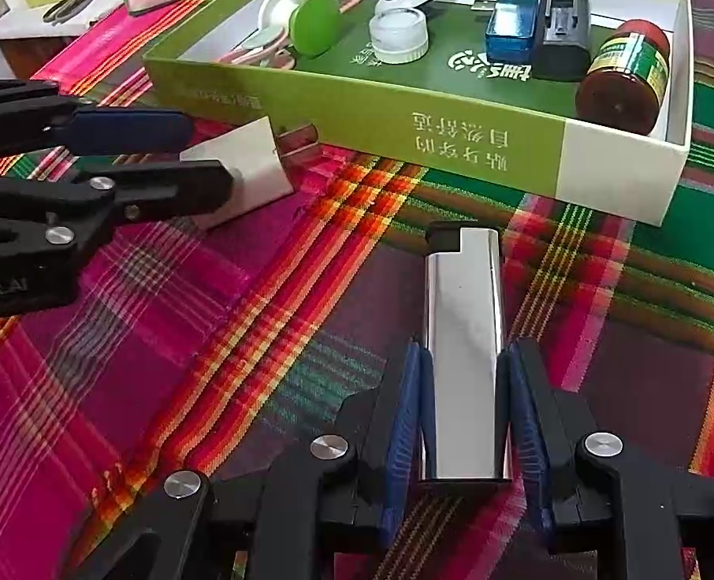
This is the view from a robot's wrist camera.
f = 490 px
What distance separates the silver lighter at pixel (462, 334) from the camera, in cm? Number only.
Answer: 12.3
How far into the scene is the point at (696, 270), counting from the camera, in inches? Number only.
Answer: 4.8
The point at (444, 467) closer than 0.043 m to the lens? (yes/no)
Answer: no
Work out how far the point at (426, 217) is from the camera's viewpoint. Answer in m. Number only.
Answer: 0.158
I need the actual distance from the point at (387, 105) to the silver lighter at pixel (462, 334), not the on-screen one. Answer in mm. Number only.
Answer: 80
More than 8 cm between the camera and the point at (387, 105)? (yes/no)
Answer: yes
